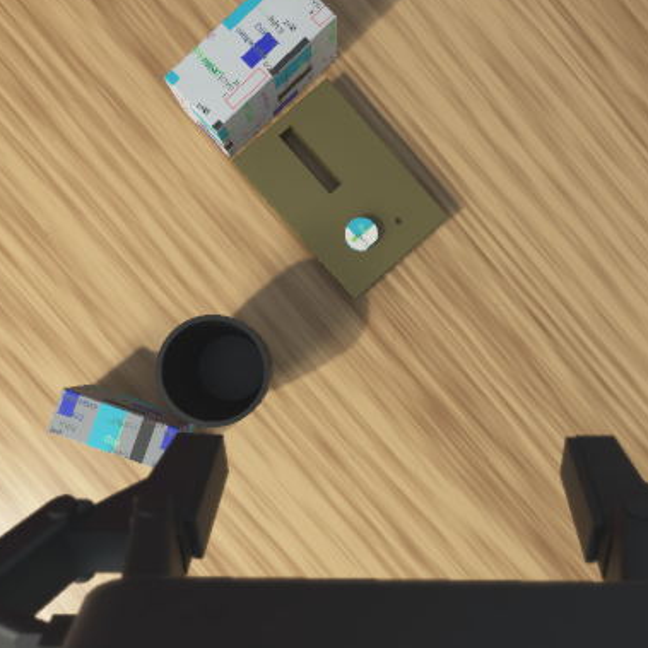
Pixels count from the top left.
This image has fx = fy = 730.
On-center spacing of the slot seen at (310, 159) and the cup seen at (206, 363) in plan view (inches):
5.7 inches
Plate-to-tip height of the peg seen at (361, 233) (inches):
0.3 inches
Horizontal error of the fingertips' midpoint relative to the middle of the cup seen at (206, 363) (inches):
3.1 inches
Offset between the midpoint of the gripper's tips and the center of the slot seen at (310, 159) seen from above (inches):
5.8 inches
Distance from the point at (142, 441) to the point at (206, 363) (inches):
2.8 inches
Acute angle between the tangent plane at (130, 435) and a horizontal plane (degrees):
0°
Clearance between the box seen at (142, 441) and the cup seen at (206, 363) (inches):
0.4 inches
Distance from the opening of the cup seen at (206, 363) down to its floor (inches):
2.8 inches
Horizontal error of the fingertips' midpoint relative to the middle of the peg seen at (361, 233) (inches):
3.7 inches
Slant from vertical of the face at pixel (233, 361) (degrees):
90°
